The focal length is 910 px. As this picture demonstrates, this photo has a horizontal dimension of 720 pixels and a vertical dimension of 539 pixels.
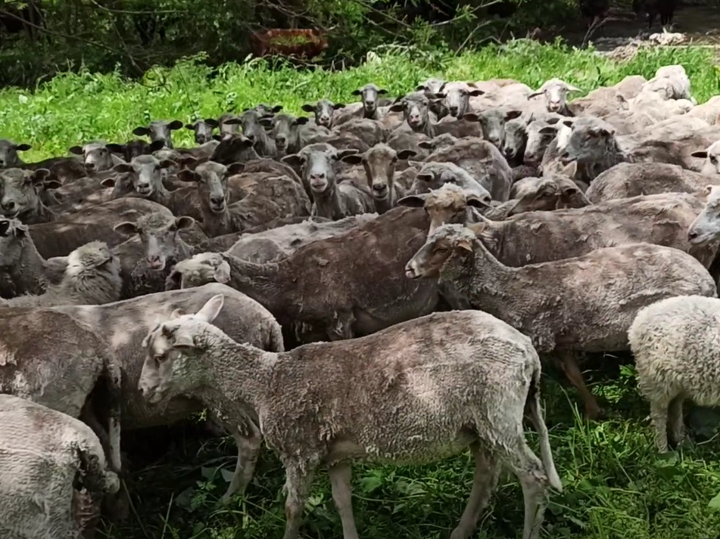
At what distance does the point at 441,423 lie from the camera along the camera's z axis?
4045mm

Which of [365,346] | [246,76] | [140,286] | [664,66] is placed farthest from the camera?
[246,76]

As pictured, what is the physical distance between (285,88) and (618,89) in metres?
6.03

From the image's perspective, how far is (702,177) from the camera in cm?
741

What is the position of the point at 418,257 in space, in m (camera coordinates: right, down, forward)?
(0.35, -0.07, 5.52)

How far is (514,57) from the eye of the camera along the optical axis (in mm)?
18621

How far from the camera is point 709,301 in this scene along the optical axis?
190 inches

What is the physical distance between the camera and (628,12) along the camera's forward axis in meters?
28.5

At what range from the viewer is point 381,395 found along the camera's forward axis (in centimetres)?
410

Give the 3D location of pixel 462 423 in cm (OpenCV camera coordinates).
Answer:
(46, 69, 406)

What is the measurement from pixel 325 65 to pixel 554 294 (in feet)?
50.9

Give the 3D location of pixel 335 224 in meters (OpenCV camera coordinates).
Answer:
(-0.19, -0.35, 6.96)

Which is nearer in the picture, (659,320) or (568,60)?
(659,320)

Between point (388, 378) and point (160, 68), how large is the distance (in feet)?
14.8

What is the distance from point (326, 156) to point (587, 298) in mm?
3689

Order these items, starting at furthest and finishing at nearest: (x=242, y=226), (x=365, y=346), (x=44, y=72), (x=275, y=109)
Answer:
(x=44, y=72) > (x=275, y=109) > (x=242, y=226) > (x=365, y=346)

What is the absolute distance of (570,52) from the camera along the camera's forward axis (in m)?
19.1

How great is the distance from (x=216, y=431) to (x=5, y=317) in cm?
148

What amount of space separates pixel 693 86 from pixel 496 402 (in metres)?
12.0

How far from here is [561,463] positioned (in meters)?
4.95

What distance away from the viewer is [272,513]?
4700 millimetres

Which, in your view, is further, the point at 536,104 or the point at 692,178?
the point at 536,104

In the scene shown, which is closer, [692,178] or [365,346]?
[365,346]
